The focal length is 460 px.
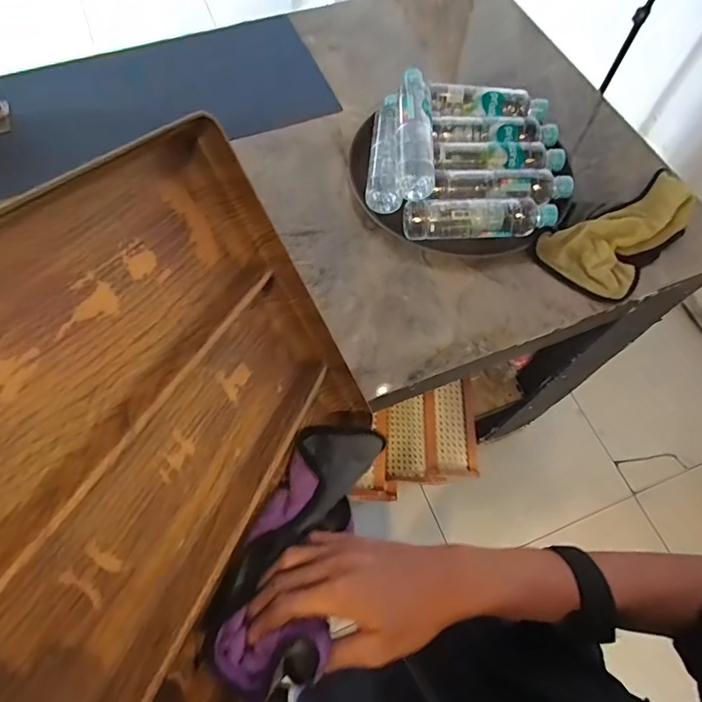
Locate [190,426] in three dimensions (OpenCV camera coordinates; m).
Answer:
(-0.117, 0.055, 0.337)

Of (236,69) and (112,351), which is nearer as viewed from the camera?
(112,351)

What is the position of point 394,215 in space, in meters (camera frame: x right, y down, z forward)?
(0.065, -0.202, 0.692)

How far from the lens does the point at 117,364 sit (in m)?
0.29

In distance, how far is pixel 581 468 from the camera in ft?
4.77

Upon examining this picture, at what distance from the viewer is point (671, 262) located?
27.98 inches

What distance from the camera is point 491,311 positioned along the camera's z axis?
2.109 ft

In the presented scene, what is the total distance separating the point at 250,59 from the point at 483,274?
62.9 cm

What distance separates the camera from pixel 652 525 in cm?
139.8

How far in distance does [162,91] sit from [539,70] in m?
0.73

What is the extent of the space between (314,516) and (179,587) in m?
0.12

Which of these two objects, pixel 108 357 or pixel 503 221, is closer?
pixel 108 357

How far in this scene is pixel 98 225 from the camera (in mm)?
293

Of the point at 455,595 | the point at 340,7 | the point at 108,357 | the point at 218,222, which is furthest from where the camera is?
the point at 340,7

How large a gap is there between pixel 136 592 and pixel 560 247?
0.65 meters

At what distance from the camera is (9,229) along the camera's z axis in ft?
0.80

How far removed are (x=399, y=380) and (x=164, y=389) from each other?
36.9cm

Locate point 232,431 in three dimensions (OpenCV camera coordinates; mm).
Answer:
(-96, 65, 374)

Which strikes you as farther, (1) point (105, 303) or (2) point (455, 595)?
(2) point (455, 595)

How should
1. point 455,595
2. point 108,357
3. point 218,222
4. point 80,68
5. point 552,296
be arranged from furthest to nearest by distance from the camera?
point 80,68, point 552,296, point 218,222, point 455,595, point 108,357

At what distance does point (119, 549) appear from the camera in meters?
0.28

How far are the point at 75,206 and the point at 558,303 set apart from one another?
0.59 meters

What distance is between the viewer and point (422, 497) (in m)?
1.43
